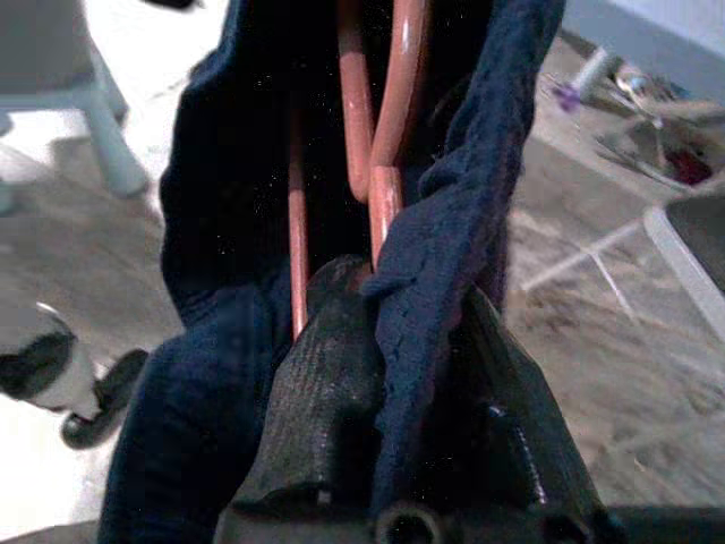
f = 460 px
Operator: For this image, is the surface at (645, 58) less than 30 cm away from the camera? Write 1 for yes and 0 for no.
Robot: 0
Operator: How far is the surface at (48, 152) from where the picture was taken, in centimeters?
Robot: 100.9 cm.
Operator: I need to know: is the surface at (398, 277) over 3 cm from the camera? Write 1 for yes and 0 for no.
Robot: 1
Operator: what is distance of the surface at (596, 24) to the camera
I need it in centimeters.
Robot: 45.0 cm.
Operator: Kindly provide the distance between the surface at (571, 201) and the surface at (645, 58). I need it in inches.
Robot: 35.5 in.
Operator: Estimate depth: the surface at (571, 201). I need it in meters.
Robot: 1.297 m.
